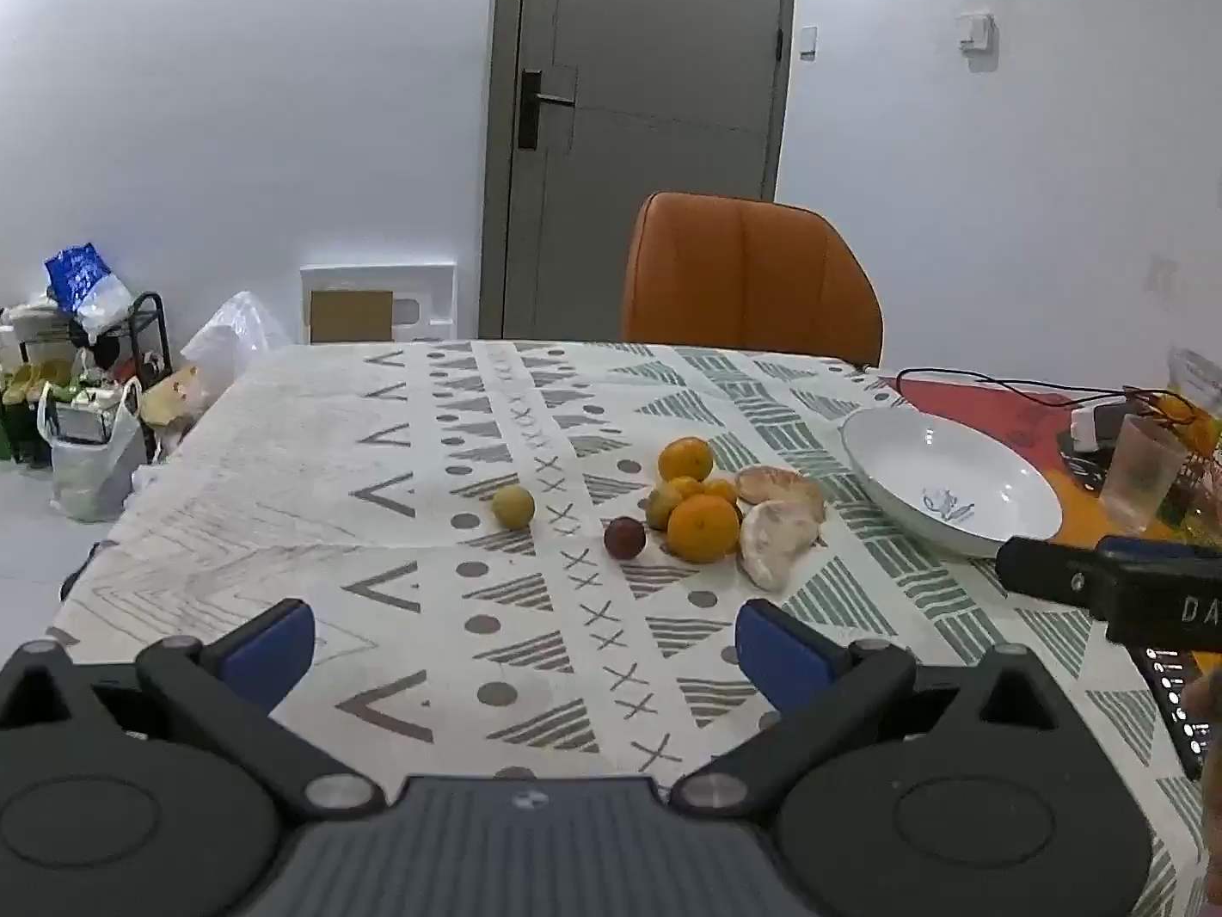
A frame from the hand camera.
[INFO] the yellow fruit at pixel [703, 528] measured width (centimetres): 4
